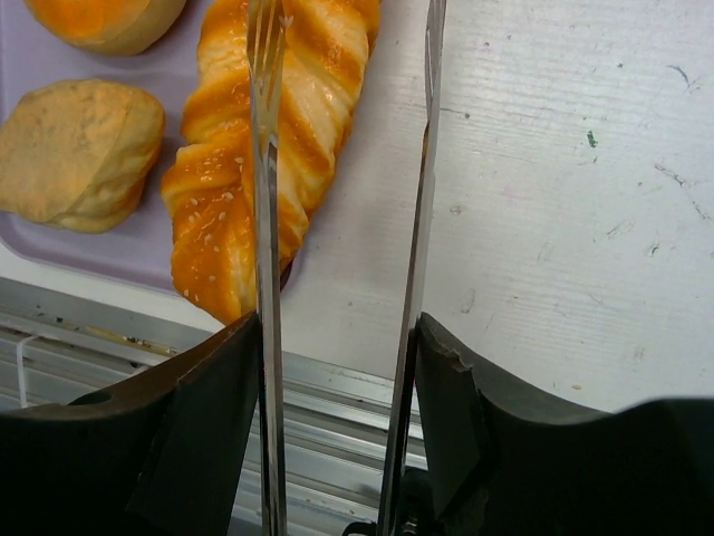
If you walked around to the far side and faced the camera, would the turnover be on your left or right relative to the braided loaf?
right
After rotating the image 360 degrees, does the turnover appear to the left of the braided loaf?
yes
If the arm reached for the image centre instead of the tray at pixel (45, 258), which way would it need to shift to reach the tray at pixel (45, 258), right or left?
left
